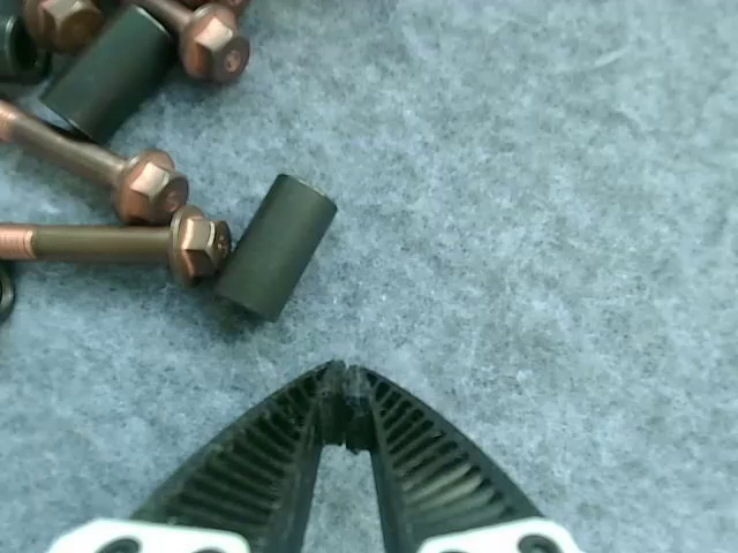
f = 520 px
- Check which of the spot at <408, 28> and the black sleeve @ <276, 248> is farther from the camera.
- The spot at <408, 28>.
- Is the spot at <489, 137> less than 6cm out from the lens? Yes or no?
- No.
- Say whether the spot at <617, 430> is located less than 7cm from the camera that shot this. Yes or no?
- No.
- Please tell me the depth of the spot at <9, 444> as seen from the camera. I need it in centimeters. Roughly is fine.
- 13cm.
